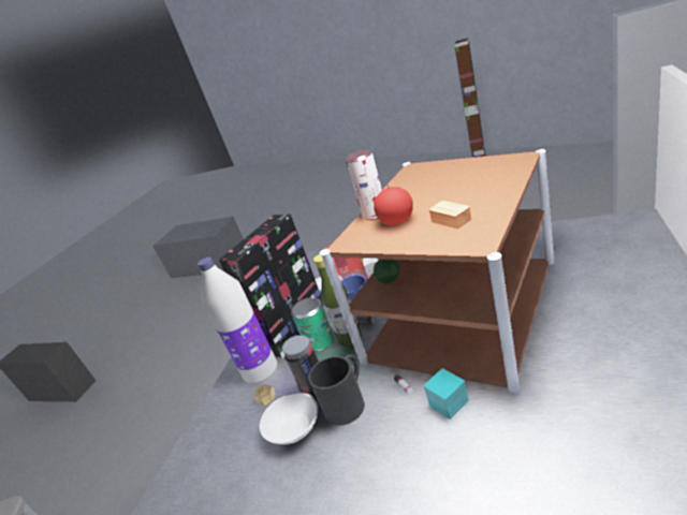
Operator: The nut at <264, 394> is how far from the camera? Roughly is fine.
Robot: roughly 101 centimetres
Operator: Which one's nearer, the can at <312, 323> or the jar at <301, 362>?
Robot: the jar
Operator: Any idea how far the jar at <301, 362> is from the can at <312, 323>? Roughly is fine.
Robot: roughly 17 centimetres
Operator: Guess how far the ball at <386, 270> is from the lens. Roughly is fine.
Robot: roughly 93 centimetres
Operator: How far is pixel <354, 266> from me, looking through this camera? Roughly is fine.
Robot: roughly 135 centimetres
Operator: Any idea how far the nut at <264, 394> is from the ball at <386, 270>? Roughly is fine.
Robot: roughly 39 centimetres
